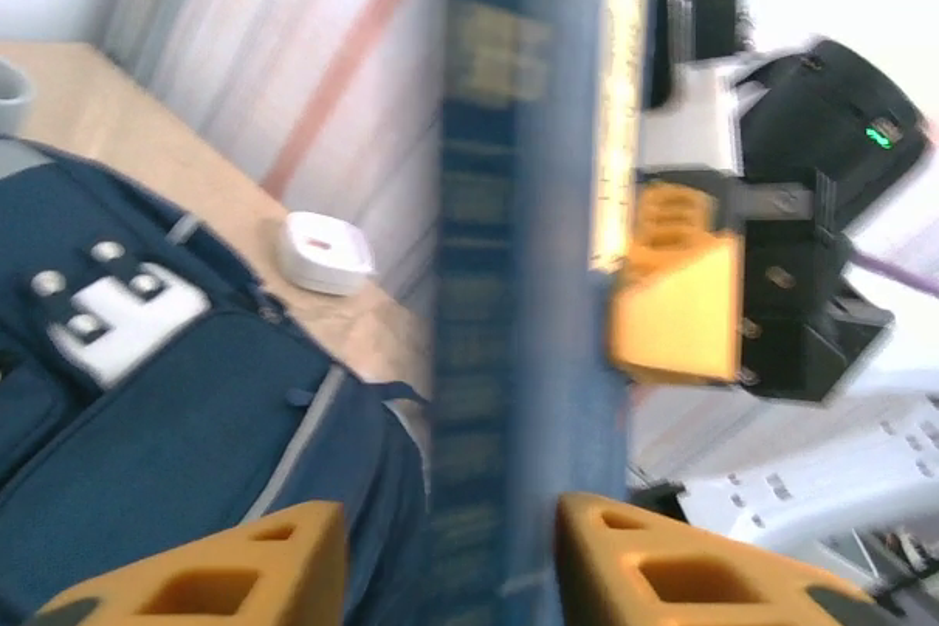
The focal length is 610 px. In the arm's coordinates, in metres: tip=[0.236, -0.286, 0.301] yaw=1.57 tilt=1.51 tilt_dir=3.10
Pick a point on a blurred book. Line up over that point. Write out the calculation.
Blurred book: at (513, 323)
Where the gripper would land: (450, 530)
Error right in the image ≈ -0.011 m, ignoring height (the point only appears right of the landing spot because of the viewpoint)
Error up in the image ≈ 0.010 m
Image right, in the arm's axes = (cos(yaw), sin(yaw)) = (cos(1.57), sin(1.57)) = (0.001, 1.000)
Image up, in the arm's axes = (-sin(yaw), cos(yaw)) = (-1.000, 0.001)
Move = error right · image right + error up · image up = -0.011 · (0.001, 1.000) + 0.010 · (-1.000, 0.001) = (-0.010, -0.011) m
Goal = tip + move = (0.236, -0.286) + (-0.010, -0.011) = (0.226, -0.297) m
Length of the move = √((-0.010)² + (-0.011)²) = 0.015 m
Lined up before moving (within 0.02 m)? 0.015 < 0.02, so yes
